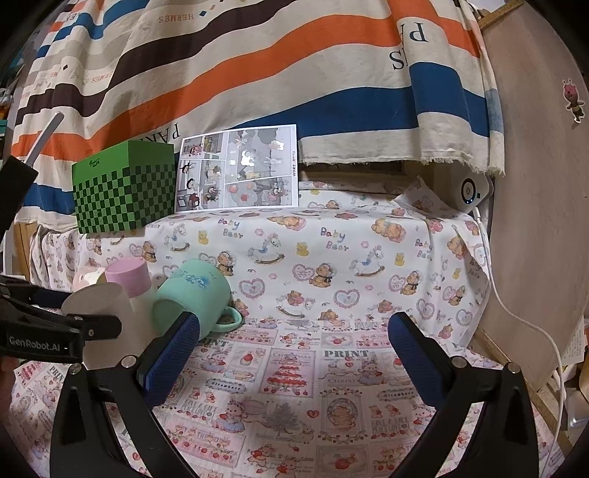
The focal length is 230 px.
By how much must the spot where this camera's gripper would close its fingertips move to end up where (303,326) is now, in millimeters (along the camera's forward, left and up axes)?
(178, -12, -75)

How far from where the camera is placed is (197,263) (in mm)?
293

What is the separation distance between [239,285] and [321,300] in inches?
4.63

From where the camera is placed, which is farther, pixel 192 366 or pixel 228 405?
pixel 192 366

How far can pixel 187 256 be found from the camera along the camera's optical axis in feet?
0.989

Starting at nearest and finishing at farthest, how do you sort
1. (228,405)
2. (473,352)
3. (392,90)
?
(228,405) < (473,352) < (392,90)

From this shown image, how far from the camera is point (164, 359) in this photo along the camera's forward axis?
0.069m

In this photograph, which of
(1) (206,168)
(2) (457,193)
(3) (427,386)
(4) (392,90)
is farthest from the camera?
(1) (206,168)

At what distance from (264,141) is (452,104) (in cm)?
31.5

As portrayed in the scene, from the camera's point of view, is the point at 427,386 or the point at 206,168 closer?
the point at 427,386

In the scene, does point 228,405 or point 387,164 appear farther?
point 387,164

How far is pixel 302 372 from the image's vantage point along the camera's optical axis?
0.728 feet

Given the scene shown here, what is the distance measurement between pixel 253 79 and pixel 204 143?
15.6 centimetres

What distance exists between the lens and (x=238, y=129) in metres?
0.379

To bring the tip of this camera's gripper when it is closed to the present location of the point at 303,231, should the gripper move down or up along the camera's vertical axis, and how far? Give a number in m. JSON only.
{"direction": "up", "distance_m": 0.056}

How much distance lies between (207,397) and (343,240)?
239 mm

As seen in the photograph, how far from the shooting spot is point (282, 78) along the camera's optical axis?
0.323 m

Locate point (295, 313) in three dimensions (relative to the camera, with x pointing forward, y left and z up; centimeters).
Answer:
(32.2, -0.2, -9.6)

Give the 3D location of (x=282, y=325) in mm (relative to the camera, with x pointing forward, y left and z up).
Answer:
(310, 17, -111)

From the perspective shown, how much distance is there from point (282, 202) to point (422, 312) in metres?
0.288

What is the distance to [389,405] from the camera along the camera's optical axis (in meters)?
0.164

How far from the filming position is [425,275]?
285 mm

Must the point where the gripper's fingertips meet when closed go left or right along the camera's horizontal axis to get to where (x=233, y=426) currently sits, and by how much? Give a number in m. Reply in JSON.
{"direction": "left", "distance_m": 0.055}

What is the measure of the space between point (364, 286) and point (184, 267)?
0.810ft

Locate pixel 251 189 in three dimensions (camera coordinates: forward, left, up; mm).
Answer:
(375, 73, 99)

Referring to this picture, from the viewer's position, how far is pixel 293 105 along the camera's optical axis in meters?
0.348

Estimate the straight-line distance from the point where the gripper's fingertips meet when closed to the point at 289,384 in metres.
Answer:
0.130
